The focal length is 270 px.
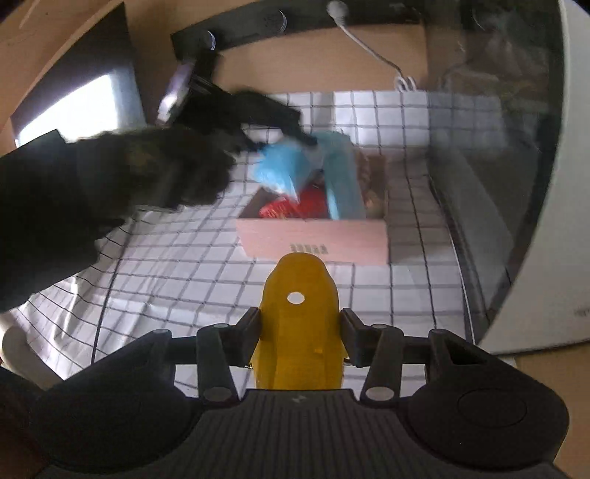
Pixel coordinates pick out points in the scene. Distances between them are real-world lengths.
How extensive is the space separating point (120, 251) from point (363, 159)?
1.536ft

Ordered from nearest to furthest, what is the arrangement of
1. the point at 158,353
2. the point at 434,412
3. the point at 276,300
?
1. the point at 434,412
2. the point at 158,353
3. the point at 276,300

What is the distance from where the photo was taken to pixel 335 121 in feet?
1.62

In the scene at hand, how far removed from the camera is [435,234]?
1.252 feet

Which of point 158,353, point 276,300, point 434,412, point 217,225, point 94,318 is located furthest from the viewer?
point 217,225

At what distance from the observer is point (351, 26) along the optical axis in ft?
1.23

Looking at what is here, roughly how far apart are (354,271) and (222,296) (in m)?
0.18

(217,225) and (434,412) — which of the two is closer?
(434,412)

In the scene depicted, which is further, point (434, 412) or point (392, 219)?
point (392, 219)

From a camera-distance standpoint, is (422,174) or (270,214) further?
(422,174)

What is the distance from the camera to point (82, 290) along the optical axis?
357mm

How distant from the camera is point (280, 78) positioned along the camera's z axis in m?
0.45

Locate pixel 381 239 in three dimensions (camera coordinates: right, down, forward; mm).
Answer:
(100, -3, 330)

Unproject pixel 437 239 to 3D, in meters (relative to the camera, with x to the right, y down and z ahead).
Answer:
(0.202, -0.003, 0.373)

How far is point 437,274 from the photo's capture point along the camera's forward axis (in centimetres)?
32.7

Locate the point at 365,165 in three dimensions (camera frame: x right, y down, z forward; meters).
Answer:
(0.095, -0.113, 0.388)

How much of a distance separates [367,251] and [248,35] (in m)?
0.43

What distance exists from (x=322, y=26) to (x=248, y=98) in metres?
0.29

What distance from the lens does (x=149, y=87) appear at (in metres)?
0.46

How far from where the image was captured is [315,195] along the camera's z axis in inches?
14.77

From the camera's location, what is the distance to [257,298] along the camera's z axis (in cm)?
34.4

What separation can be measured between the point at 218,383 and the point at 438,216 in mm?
438

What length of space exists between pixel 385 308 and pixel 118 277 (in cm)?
43.4
